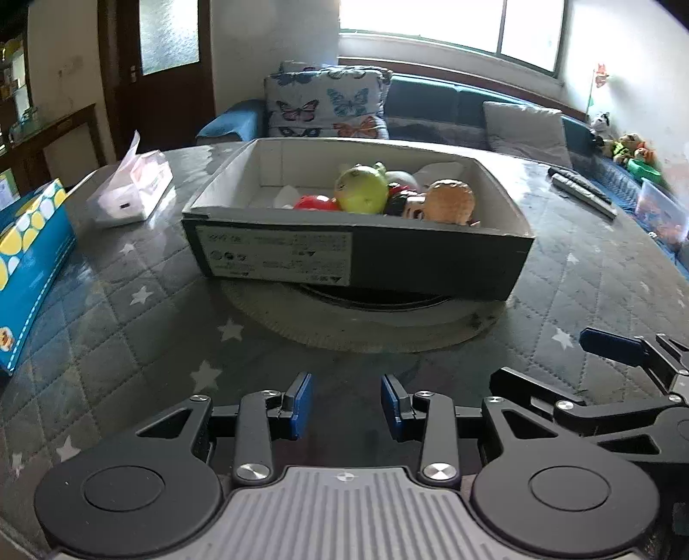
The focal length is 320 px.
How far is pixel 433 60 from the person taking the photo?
1899mm

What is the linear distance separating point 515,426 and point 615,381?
0.228m

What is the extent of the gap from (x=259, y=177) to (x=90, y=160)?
94.86 inches

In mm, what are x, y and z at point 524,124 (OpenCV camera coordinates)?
(1088, -1105, 1529)

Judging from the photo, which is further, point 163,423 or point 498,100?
point 498,100

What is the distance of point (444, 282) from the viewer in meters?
0.253

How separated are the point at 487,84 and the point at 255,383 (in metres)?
2.540

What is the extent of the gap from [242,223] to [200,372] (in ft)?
0.356

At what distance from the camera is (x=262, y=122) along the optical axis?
1.392 metres

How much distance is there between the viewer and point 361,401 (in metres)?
0.197

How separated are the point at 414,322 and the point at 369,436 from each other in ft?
0.336

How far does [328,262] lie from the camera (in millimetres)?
240

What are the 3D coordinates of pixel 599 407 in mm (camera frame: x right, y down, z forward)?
(101, 42, 94)

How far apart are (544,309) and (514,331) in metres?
0.053

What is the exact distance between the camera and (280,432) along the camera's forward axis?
0.100 m

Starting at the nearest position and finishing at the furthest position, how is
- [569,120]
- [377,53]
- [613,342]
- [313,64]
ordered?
[613,342], [313,64], [569,120], [377,53]

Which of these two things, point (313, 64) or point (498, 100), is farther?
point (498, 100)

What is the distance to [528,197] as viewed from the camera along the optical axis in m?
0.447

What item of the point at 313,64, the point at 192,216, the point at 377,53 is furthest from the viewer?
the point at 377,53

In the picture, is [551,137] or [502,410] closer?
[502,410]

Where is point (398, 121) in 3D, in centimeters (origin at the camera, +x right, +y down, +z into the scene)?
(30.1, -107.0, 165.5)

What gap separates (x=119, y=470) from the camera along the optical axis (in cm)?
5.1

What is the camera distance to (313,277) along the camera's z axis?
0.255 m
